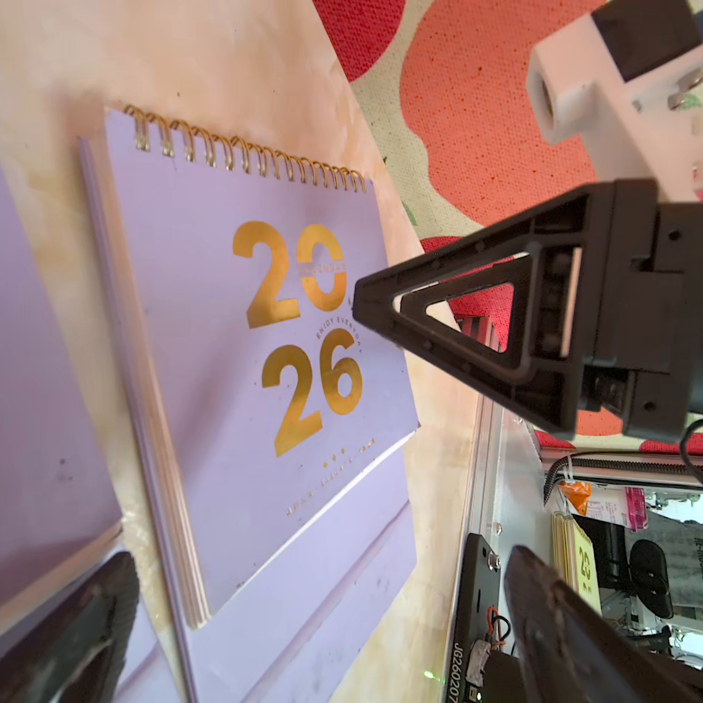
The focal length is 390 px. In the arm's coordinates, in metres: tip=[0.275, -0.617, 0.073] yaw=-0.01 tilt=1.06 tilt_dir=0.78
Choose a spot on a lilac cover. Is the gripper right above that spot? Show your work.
Lilac cover: pixel (258, 494)
Where the gripper would land: (208, 537)
Gap right in the picture ≈ 0.020 m
Gap up in the picture ≈ 0.010 m
Picture right, in the arm's axes = (cos(yaw), sin(yaw)) = (cos(-0.01), sin(-0.01)) = (1.000, -0.010)
Picture up, in the arm's axes = (-sin(yaw), cos(yaw)) = (0.010, 1.000)
Move = gap right × picture right + gap up × picture up = 0.020 × (1.000, -0.010) + 0.010 × (0.010, 1.000) = (0.020, 0.010) m
Target = tip + move = (0.275, -0.617) + (0.020, 0.010) = (0.295, -0.607) m
Distance to move = √(0.020² + 0.010²) = 0.022 m
Lined up (within 0.02 m)? 0.022 ≥ 0.02, so no
